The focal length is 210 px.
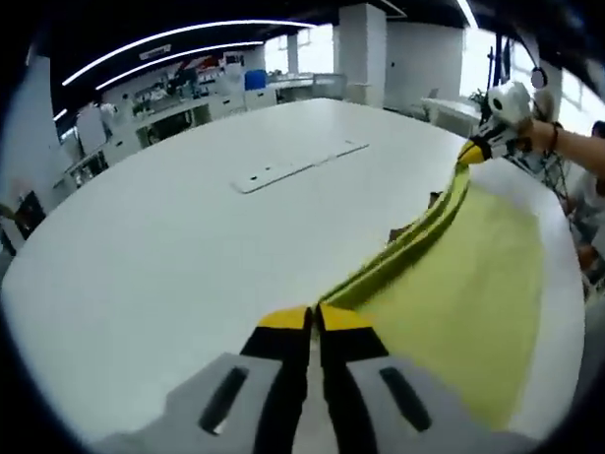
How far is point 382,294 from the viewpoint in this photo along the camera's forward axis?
0.156 metres

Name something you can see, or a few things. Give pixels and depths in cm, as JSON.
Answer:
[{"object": "table", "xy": [164, 254], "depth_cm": 20.7}, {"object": "garment", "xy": [469, 284], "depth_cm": 15.0}]

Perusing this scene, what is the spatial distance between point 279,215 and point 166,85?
6.466 metres

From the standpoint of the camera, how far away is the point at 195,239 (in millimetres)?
224

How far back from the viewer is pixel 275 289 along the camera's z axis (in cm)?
17.4

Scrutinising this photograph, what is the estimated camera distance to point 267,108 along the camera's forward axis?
2.577ft

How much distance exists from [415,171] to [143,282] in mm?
439

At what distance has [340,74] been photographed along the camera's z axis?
6.941ft

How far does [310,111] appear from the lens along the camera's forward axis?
688 mm

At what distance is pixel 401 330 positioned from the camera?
0.133 meters

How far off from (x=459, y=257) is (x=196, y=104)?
91.70 inches

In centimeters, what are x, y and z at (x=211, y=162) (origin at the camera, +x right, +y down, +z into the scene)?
(-18.7, -13.0, 38.4)

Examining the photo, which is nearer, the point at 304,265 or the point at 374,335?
the point at 374,335

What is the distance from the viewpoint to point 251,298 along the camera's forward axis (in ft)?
0.551

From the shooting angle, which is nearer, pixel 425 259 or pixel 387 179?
pixel 425 259

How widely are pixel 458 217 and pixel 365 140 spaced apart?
296 millimetres

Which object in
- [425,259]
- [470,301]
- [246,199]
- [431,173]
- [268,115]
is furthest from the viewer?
[268,115]

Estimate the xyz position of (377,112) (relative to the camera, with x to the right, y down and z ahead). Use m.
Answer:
(0.297, -0.458, 0.705)
